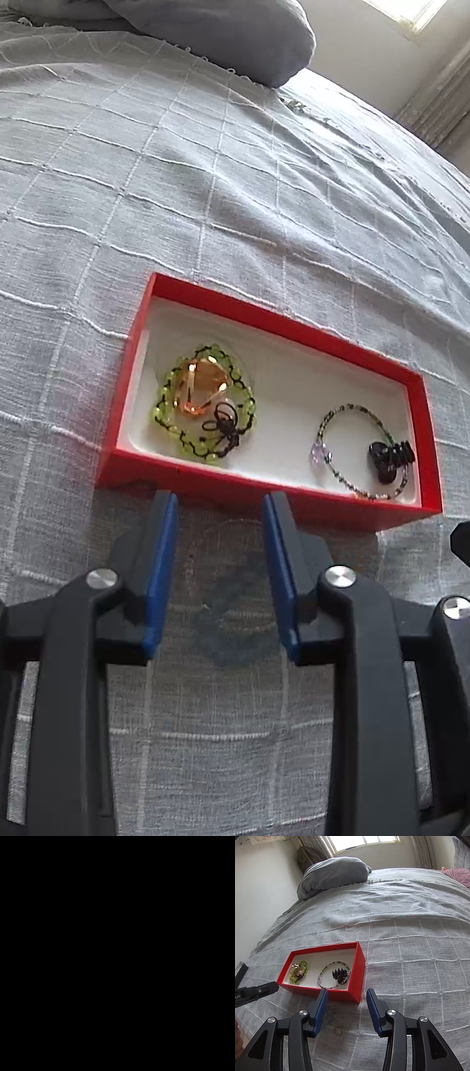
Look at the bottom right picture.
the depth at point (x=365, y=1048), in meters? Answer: 0.12 m
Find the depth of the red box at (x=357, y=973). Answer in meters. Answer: 0.18 m
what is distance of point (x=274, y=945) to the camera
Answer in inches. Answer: 18 in
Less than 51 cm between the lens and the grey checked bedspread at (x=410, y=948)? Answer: Yes
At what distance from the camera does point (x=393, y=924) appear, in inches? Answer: 11 in
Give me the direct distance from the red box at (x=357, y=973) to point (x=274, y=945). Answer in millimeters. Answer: 498 mm
